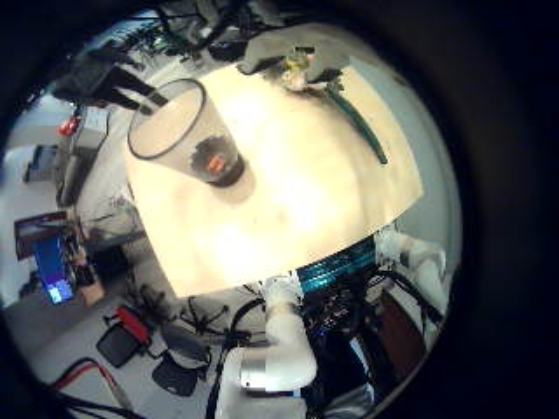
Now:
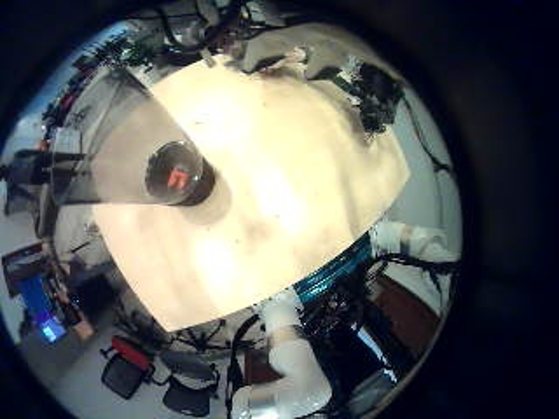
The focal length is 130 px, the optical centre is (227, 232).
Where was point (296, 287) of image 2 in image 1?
[299, 273]
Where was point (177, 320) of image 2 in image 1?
[190, 285]
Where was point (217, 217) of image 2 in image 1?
[241, 199]
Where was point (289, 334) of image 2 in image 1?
[287, 309]
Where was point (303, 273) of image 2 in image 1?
[311, 259]
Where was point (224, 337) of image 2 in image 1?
[223, 324]
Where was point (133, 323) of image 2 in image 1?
[141, 296]
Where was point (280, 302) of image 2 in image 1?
[283, 284]
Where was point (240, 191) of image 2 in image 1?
[263, 180]
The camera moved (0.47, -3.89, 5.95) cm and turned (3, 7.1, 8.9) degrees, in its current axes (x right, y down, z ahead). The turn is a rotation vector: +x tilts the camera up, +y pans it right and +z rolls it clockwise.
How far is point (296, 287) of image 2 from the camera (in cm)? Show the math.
In image 1: (299, 273)
Lens distortion: too large to triangulate
Depth ≈ 35.0 cm
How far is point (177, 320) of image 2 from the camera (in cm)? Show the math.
In image 1: (190, 285)
Lens distortion: too large to triangulate
Depth ≈ 35.3 cm
